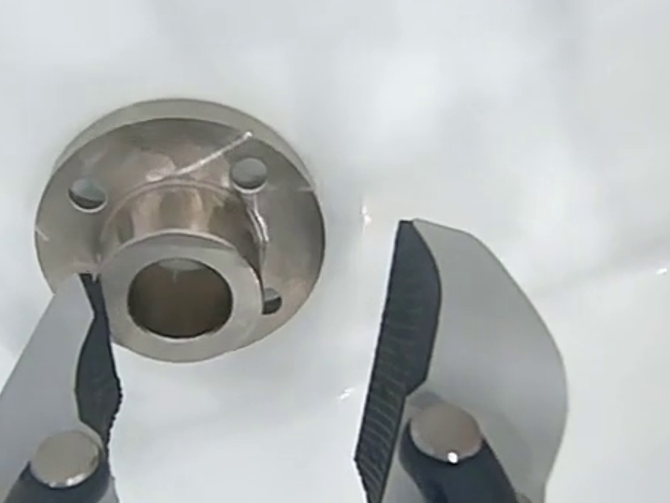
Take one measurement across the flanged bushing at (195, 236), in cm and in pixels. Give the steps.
True size ≈ 5.2 cm
Edges: (76, 138), (288, 313)
Size in pixels = √((288 − 76)² + (313 − 138)²) = 275 px
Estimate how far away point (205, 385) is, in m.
0.171
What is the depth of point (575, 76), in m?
0.135
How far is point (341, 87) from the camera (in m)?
0.134
